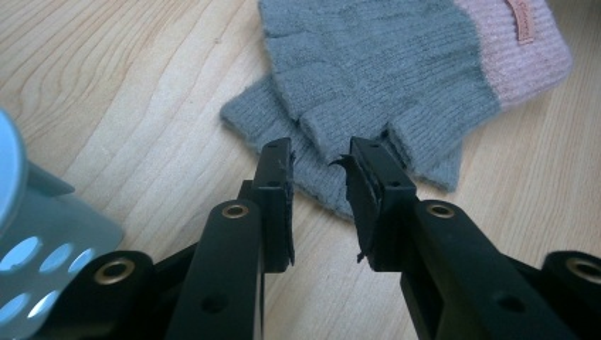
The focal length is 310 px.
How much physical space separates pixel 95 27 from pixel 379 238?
6.87 inches

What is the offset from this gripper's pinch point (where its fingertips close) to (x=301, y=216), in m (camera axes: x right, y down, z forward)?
(-0.010, 0.019, 0.028)

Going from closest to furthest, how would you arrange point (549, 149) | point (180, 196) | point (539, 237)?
point (180, 196), point (539, 237), point (549, 149)

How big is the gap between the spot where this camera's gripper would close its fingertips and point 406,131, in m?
0.059

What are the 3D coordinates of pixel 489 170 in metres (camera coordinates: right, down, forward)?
(0.103, 0.000, 0.166)

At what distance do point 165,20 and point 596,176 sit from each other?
259mm

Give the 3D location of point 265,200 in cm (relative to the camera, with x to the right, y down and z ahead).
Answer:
(-0.9, 0.8, 8.0)

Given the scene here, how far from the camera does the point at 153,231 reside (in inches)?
4.98

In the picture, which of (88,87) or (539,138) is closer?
(88,87)

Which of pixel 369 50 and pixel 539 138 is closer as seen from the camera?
pixel 369 50

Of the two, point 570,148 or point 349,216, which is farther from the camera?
point 570,148

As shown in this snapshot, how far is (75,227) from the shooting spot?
8.6cm

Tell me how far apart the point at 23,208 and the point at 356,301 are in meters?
0.115

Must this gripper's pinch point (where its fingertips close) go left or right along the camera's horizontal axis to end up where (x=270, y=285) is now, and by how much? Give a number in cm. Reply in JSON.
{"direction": "left", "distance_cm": 2.2}

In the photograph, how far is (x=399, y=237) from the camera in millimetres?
82

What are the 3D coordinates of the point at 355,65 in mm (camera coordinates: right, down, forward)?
(28, -54, 158)

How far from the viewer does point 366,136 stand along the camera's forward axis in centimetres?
14.4

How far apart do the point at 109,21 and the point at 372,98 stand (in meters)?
0.143

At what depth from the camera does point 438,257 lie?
0.201 feet

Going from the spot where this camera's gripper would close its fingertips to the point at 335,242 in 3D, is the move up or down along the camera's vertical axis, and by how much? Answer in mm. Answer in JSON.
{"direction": "down", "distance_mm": 31}

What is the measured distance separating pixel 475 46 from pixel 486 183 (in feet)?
0.233

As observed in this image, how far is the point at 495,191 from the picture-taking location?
0.162 meters

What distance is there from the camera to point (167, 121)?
14.5 cm

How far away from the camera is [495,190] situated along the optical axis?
0.162m

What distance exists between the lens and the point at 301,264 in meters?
0.132

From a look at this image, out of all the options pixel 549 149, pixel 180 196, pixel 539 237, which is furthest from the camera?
pixel 549 149

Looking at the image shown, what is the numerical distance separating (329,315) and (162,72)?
0.139m
